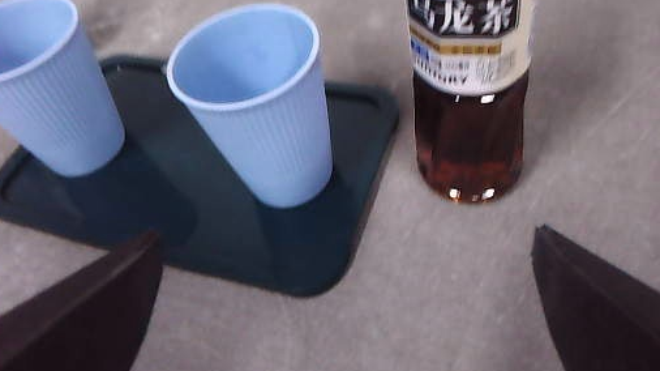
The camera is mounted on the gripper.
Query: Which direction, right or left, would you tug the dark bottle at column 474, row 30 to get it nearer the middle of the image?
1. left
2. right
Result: 1. left
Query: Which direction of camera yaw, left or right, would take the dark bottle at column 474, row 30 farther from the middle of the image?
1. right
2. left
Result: 2. left
